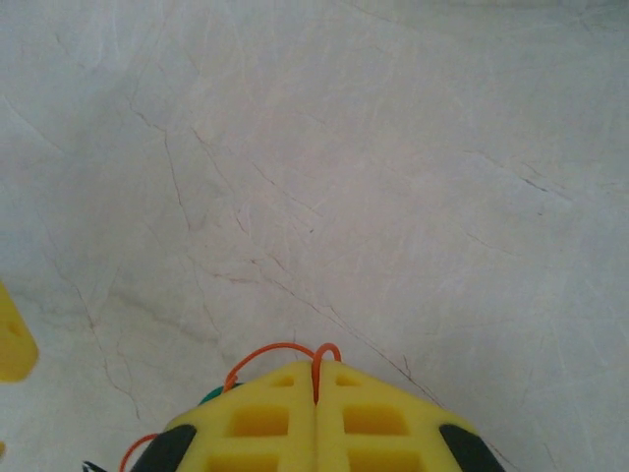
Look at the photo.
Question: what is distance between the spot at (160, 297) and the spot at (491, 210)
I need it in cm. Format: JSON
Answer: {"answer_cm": 14.3}

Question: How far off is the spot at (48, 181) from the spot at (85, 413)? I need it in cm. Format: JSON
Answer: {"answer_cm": 13.3}

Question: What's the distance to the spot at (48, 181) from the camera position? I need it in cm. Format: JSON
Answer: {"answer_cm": 22.2}

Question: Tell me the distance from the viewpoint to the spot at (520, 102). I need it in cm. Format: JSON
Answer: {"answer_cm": 14.4}

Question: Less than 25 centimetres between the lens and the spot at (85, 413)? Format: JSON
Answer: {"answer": true}

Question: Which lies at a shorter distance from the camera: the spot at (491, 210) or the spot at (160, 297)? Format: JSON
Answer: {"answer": "spot at (491, 210)"}

